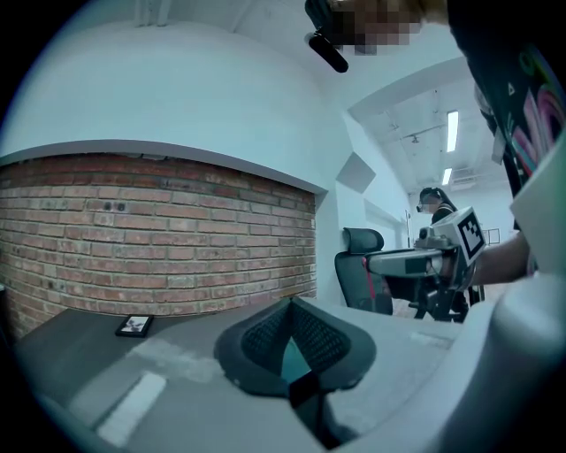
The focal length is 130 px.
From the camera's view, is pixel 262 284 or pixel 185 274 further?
pixel 262 284

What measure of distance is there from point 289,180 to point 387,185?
2190 millimetres

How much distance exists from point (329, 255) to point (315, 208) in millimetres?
342

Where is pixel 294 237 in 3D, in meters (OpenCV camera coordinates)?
(0.049, 0.049, 0.800)

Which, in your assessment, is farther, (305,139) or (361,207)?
(361,207)

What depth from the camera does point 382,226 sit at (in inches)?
77.80

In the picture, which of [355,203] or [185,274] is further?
[355,203]

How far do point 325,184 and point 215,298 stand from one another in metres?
0.883

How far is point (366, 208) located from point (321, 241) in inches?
38.74

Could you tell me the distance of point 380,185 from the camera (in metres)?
1.623

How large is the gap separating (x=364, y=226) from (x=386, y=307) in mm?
607

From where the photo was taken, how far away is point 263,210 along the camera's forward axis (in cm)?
69.5

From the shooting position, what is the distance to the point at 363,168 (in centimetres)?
81.2

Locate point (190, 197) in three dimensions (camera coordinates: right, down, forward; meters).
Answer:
(-0.410, -0.137, 0.493)

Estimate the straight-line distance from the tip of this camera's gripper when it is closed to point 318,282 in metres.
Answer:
0.840

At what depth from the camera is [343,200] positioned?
2.727 feet

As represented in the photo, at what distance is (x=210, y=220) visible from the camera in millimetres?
540

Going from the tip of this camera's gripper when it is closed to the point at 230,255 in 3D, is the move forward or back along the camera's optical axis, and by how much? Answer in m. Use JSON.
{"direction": "forward", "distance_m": 0.466}

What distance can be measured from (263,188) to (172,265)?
573mm

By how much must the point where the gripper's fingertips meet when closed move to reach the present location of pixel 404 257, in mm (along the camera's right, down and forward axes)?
(146, -16, 28)

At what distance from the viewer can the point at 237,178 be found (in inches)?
24.55

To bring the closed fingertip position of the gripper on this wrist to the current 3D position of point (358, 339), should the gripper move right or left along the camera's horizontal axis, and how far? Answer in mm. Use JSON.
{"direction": "right", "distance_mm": 26}

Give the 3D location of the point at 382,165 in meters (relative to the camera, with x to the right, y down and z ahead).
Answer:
(1.717, -1.136, 1.934)

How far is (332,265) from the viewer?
0.791 meters

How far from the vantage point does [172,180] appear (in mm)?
449

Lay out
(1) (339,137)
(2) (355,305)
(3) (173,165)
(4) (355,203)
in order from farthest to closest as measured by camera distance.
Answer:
1. (4) (355,203)
2. (1) (339,137)
3. (2) (355,305)
4. (3) (173,165)

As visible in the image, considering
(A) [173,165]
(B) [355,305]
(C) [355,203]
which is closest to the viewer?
(A) [173,165]
